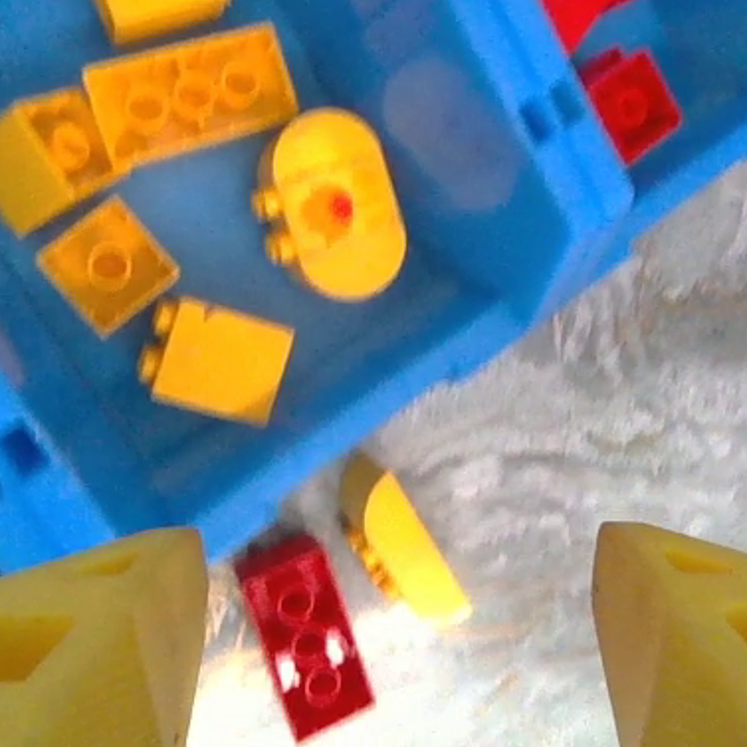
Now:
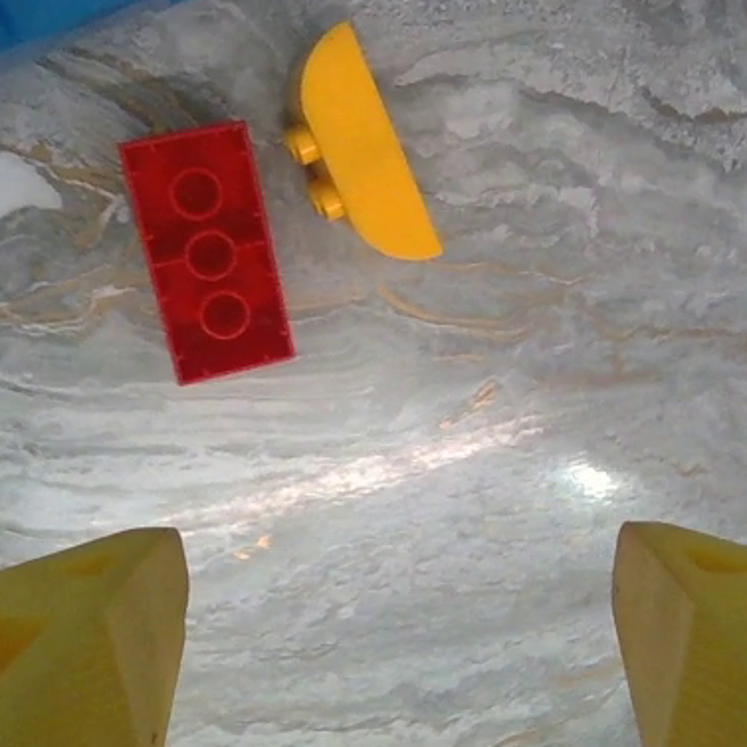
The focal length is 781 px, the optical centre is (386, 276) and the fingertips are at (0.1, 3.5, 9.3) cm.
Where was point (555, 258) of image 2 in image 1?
[544, 568]
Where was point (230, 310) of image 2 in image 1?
[326, 681]
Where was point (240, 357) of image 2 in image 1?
[337, 713]
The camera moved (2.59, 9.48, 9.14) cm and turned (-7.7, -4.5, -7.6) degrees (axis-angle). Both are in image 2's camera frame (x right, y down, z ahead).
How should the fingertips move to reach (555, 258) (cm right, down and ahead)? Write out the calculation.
In image 1: (544, 568)
Lens distortion: small
Without the rotation = (544, 568) rotated by (7.7, 4.5, 7.6) degrees = (568, 479)
Shift in y = 479 - 258 = 221 px
Pixels from centre = 479 - 276 = 203 px
Depth = (focal length * move down - pixels from centre * move ahead) / shift = (781 * 9.48 - 203 * 9.14) / 221 = (7403.88 - 1855.42) / 221 = 5548.46 / 221 = 25.1 cm
Right of the camera = (x - centre x) * depth / focal length = (555 - 386) * 25.1 / 781 = 5.4 cm
Down from the camera = (y - centre y) * depth / focal length = (258 - 276) * 25.1 / 781 = -0.6 cm
From the fingertips = (right, down, depth) - fingertips = (5.4, -0.6, 25.1) - (0.1, 3.5, 9.3) = (5.3, -4.1, 15.8) cm
Between the fingers? no
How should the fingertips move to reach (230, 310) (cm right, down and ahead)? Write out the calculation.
In image 1: (326, 681)
Lens distortion: small
Without the rotation = (326, 681) rotated by (7.7, 4.5, 7.6) degrees = (346, 548)
Shift in y = 548 - 310 = 238 px
Pixels from centre = 548 - 276 = 272 px
Depth = (focal length * move down - pixels from centre * move ahead) / shift = (781 * 9.48 - 272 * 9.14) / 238 = (7403.88 - 2486.08) / 238 = 4917.8 / 238 = 20.7 cm
Right of the camera = (x - centre x) * depth / focal length = (230 - 386) * 20.7 / 781 = -4.1 cm
Down from the camera = (y - centre y) * depth / focal length = (310 - 276) * 20.7 / 781 = 0.9 cm
From the fingertips = (right, down, depth) - fingertips = (-4.1, 0.9, 20.7) - (0.1, 3.5, 9.3) = (-4.2, -2.6, 11.4) cm
Between the fingers? no
